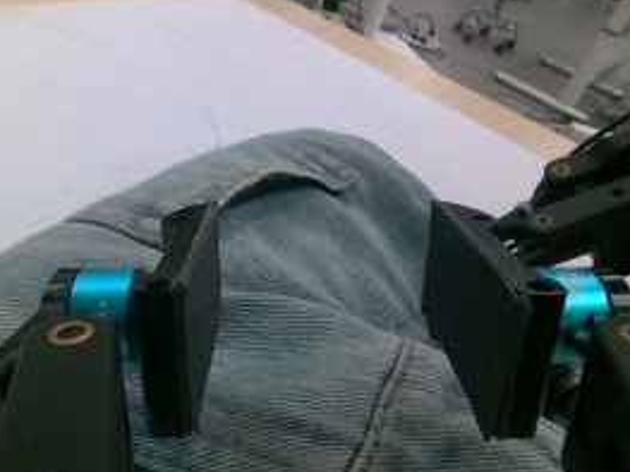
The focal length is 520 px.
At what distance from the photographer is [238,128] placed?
0.994ft

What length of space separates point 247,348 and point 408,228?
0.341ft

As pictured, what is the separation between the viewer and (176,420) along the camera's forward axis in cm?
7.7

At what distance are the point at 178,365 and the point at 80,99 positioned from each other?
0.25 meters

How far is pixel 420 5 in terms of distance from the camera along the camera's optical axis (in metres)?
3.30

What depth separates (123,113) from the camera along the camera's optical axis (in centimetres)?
28.0

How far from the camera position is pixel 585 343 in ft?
0.27

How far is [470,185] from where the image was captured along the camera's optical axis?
12.98 inches

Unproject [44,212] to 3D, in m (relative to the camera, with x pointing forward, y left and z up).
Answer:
(0.207, 0.112, 0.010)

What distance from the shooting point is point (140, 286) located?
7.3 centimetres

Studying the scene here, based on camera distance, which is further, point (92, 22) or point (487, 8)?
point (487, 8)

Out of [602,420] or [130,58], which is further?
[130,58]

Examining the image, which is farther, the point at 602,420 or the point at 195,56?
the point at 195,56

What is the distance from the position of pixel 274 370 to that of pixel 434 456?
0.04 metres

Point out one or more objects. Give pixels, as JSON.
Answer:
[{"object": "denim", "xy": [310, 192]}]

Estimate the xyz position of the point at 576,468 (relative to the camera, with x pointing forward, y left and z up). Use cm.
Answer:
(7.4, -3.6, -3.2)

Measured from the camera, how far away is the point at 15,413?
52mm

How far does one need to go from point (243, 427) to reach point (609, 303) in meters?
0.07
